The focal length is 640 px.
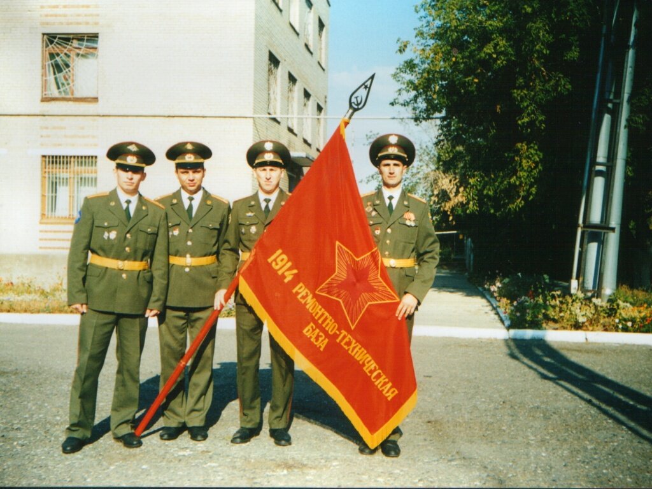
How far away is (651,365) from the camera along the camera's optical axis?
7.69 metres

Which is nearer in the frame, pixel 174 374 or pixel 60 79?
pixel 174 374

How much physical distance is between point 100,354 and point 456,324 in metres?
7.20

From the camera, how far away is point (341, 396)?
4379mm

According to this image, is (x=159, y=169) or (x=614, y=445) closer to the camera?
(x=614, y=445)

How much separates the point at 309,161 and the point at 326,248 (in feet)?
54.0

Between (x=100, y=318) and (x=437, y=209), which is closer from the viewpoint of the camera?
(x=100, y=318)

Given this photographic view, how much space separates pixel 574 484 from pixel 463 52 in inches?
443

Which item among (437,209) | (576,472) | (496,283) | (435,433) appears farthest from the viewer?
(437,209)

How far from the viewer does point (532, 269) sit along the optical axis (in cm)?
1920

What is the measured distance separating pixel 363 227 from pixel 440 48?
10684 millimetres

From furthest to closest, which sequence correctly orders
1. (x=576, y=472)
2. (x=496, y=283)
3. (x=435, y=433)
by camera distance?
(x=496, y=283), (x=435, y=433), (x=576, y=472)

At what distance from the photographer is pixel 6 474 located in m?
3.97

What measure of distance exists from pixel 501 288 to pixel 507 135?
3336 millimetres

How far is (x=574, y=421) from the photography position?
208 inches

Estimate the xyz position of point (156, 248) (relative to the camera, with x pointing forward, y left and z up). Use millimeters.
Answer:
(4699, 1245, -26)

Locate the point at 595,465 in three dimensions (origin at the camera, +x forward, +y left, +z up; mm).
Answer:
(4262, -1801, -1478)

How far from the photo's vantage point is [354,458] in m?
4.35

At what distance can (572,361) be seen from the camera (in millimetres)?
7840

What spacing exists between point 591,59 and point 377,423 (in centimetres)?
1045

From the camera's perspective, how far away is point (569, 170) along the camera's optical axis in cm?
1333

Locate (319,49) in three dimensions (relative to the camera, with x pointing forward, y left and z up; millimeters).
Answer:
(26031, 273, 7938)

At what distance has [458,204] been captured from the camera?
64.6 feet
